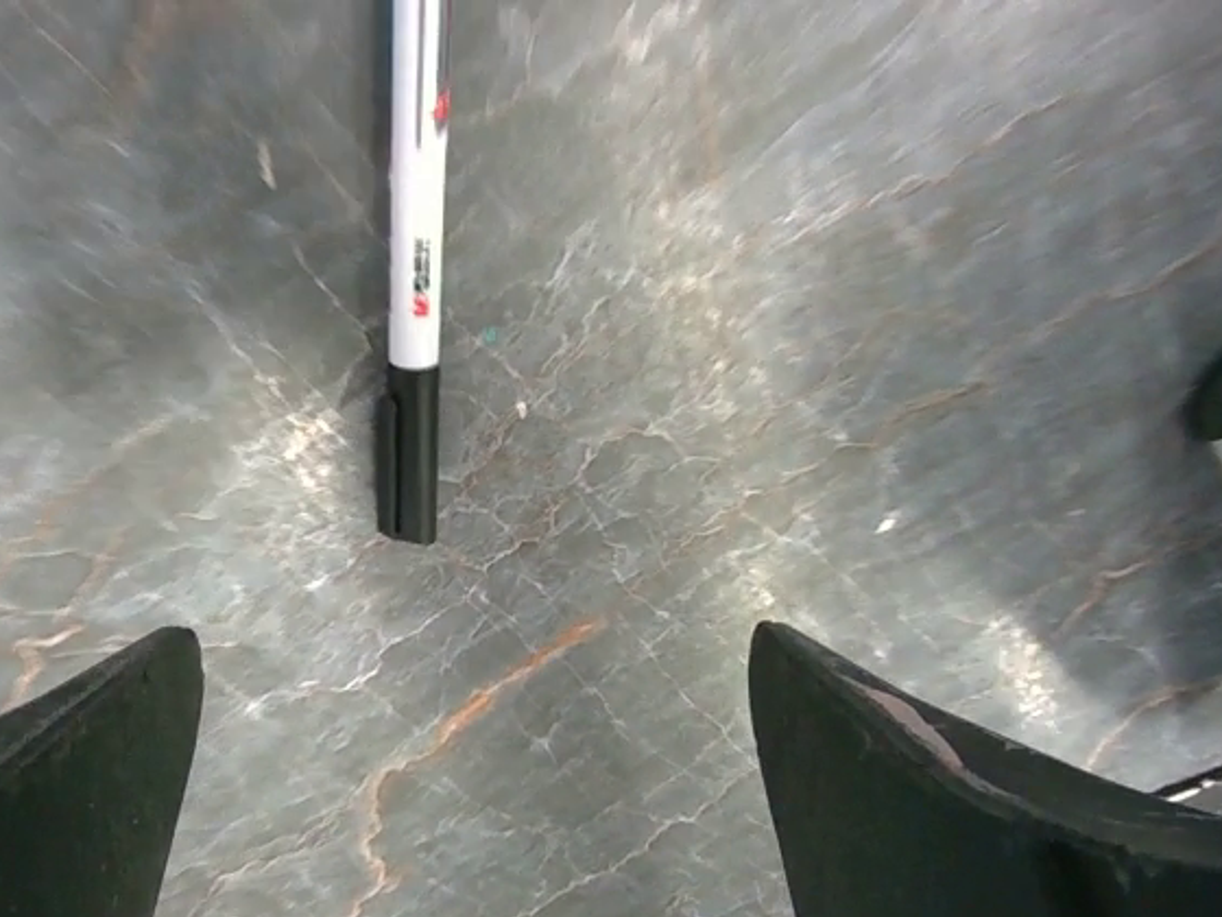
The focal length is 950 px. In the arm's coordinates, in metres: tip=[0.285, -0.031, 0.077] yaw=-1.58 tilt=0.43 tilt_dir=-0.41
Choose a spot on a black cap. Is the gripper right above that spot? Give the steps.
Black cap: at (413, 459)
Spot straight below the gripper: (422, 480)
Error right in the picture ≈ -0.002 m
Error up in the picture ≈ 0.004 m
Picture right, in the arm's axes = (cos(yaw), sin(yaw)) = (cos(-1.58), sin(-1.58)) = (-0.009, -1.000)
Picture up, in the arm's axes = (-sin(yaw), cos(yaw)) = (1.000, -0.009)
Move = error right × picture right + error up × picture up = -0.002 × (-0.009, -1.000) + 0.004 × (1.000, -0.009) = (0.004, 0.002) m
Goal = tip + move = (0.285, -0.031) + (0.004, 0.002) = (0.289, -0.029) m
Length of the move = √(0.004² + 0.002²) = 0.004 m
Lined up (within 0.02 m)? 0.004 < 0.02, so yes
